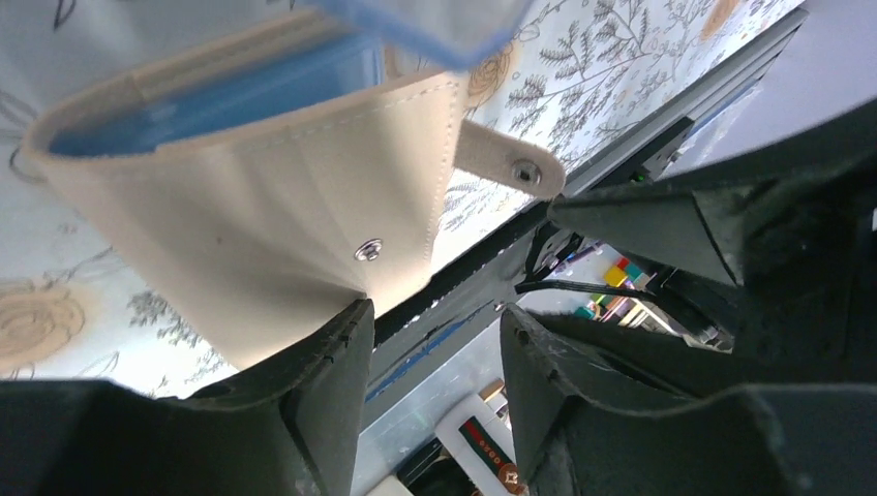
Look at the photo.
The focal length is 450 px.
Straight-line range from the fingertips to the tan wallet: 0.068m.
